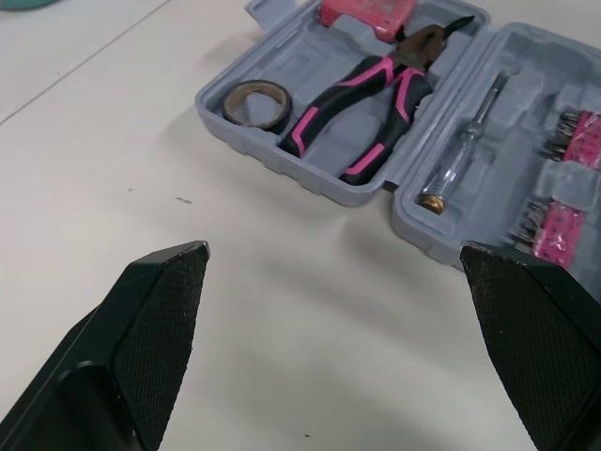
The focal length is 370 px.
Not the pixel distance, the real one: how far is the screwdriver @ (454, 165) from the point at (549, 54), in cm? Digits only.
13

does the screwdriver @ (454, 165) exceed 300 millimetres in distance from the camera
No.

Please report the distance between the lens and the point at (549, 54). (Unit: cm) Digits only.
25

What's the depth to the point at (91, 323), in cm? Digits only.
6

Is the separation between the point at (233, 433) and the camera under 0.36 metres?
Yes.

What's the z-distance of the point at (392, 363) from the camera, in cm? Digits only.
16

